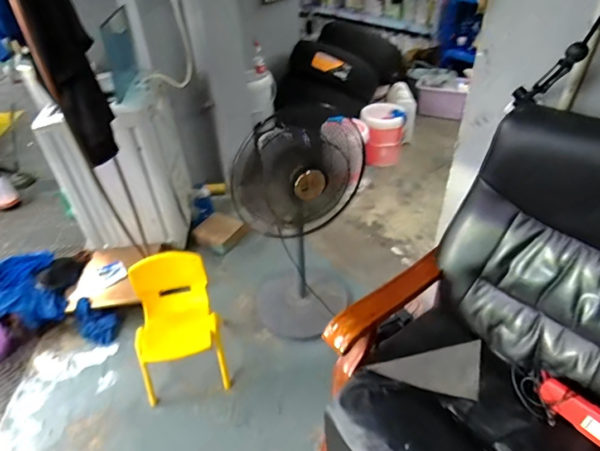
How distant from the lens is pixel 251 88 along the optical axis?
2.612m

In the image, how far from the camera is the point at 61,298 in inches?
72.16

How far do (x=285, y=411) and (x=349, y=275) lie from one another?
78.6cm

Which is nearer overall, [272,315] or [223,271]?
[272,315]

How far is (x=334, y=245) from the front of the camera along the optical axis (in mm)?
2419

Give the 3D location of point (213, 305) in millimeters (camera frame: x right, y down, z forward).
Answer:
(-399, 368, 1886)

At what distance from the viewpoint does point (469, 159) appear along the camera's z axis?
1.294 m

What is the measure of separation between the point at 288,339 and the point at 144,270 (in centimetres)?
69.0

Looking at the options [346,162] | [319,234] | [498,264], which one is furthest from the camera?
[319,234]

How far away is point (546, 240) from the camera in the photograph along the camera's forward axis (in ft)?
3.465

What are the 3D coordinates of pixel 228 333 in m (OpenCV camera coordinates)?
(-0.320, 0.481, 1.819)

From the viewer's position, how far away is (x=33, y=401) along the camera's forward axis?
156.1cm

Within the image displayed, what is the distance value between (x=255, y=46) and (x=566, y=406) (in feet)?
8.138

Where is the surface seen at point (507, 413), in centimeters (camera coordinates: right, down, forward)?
(53.1, 48.0, 104.2)

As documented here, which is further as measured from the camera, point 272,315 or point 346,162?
point 272,315

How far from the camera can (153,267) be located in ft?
5.238

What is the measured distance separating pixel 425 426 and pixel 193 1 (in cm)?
201.5

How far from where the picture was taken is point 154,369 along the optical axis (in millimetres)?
1663

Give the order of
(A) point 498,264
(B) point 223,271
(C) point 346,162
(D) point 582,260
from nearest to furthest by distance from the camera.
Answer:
(D) point 582,260
(A) point 498,264
(C) point 346,162
(B) point 223,271

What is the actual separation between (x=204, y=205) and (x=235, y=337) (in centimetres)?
91.4

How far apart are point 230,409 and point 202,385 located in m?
0.194

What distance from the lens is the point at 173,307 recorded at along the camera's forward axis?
5.305 feet

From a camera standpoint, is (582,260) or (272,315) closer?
(582,260)
